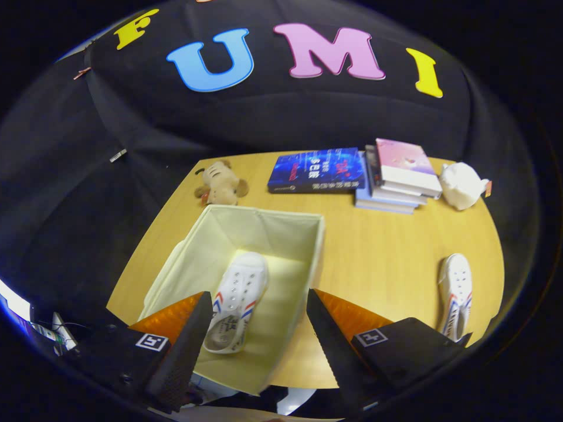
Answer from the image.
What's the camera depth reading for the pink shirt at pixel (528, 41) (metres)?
I can't spot any pink shirt.

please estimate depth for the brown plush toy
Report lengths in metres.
Approx. 0.546 metres

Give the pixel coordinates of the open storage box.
(185, 264)

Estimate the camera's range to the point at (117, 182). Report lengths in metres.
Approx. 0.716 metres

